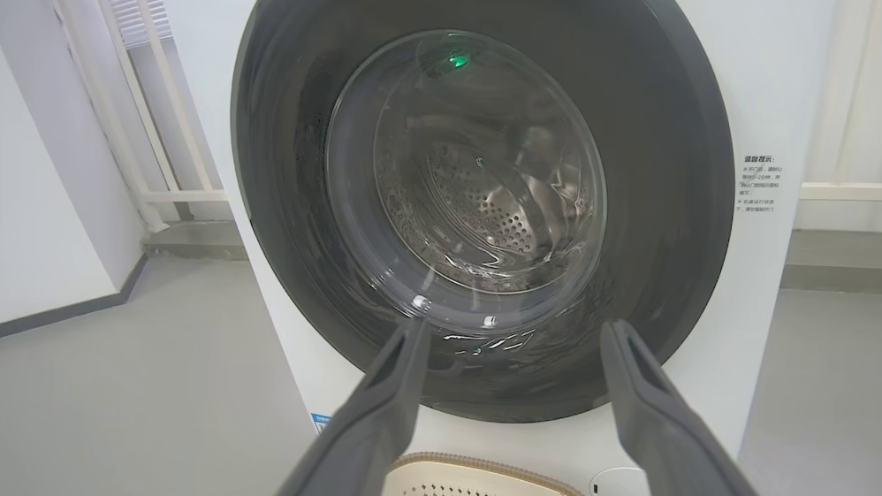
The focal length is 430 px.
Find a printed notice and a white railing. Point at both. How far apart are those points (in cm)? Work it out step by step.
Printed notice: at (760, 175), depth: about 33.5 cm
White railing: at (190, 195), depth: about 153.4 cm
Offset across the image: about 132.9 cm
Depth offset = 153.4 - 33.5 = 119.9 cm
Total distance = sqrt(offset across the image^2 + depth offset^2) = sqrt(132.9^2 + 119.9^2) = 179.0 cm
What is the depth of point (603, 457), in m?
0.51
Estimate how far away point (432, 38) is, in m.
0.36
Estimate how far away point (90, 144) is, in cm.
133.9
